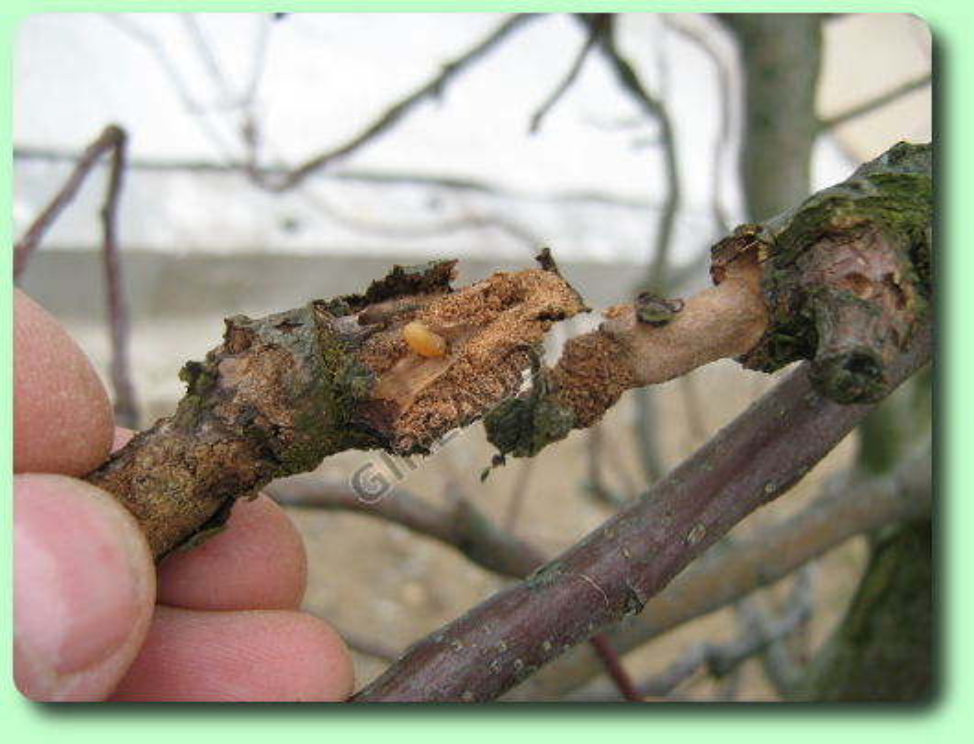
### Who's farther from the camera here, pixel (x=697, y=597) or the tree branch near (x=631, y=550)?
Pixel (x=697, y=597).

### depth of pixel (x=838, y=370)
9.1 in.

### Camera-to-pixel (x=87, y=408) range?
10.2 in.

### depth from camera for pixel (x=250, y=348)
10.0 in.

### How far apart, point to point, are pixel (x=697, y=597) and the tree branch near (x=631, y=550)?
4.6 in.

